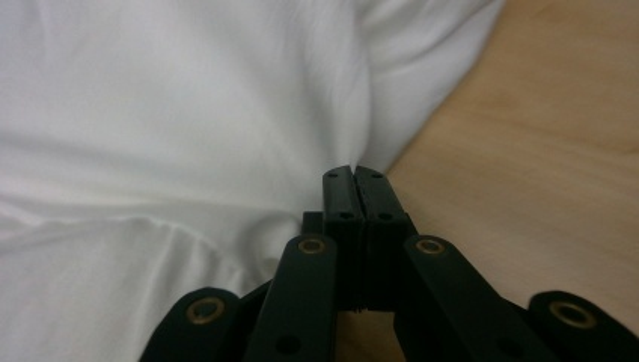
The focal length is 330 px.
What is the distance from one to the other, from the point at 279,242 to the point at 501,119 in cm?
10.1

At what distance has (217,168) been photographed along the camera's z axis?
0.415 feet

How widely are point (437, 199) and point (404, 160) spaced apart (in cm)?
2.0

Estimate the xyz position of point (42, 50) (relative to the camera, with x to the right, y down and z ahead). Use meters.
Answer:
(-0.147, -0.069, 0.173)

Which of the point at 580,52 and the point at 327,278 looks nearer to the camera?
the point at 327,278

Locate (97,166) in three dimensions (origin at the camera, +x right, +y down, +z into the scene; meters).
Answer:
(-0.096, -0.006, 0.141)

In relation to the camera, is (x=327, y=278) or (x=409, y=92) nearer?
(x=327, y=278)

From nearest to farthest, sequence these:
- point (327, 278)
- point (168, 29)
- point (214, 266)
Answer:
1. point (327, 278)
2. point (214, 266)
3. point (168, 29)

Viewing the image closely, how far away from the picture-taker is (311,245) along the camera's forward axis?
0.074 m

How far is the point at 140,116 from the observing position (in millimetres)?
148

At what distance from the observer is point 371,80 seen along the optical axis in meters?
0.132

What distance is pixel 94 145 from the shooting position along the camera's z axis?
0.482ft

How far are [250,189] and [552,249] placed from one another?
4.11 inches

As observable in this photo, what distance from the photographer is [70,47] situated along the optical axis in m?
0.169

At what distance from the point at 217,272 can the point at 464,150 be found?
10.4cm

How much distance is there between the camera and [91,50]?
0.166 metres

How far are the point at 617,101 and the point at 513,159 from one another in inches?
2.03

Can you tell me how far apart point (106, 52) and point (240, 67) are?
79 mm

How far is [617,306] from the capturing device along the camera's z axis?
0.098 m

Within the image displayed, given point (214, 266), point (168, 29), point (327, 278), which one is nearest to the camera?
point (327, 278)

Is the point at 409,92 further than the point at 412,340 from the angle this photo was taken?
Yes

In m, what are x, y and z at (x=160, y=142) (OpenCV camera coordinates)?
(-0.068, -0.016, 0.139)

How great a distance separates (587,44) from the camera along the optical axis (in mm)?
144
